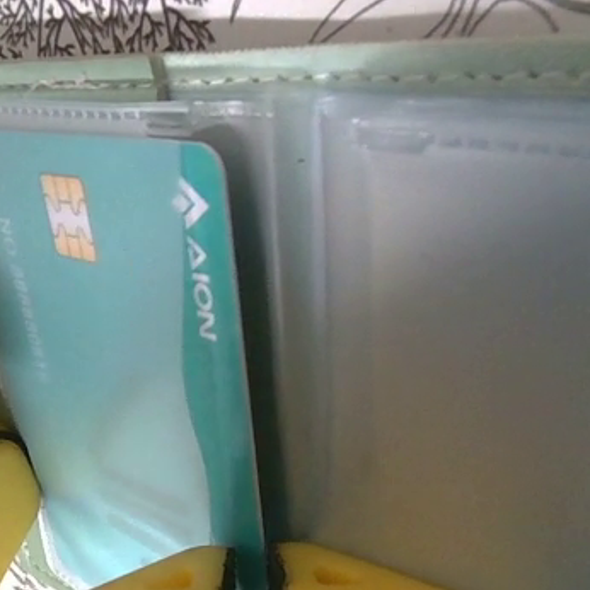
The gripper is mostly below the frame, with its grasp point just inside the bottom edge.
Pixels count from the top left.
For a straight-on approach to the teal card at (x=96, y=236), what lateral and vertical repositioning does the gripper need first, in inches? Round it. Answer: 1 in left, 2 in up
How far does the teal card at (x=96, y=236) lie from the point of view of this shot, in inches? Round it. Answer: approximately 3 in
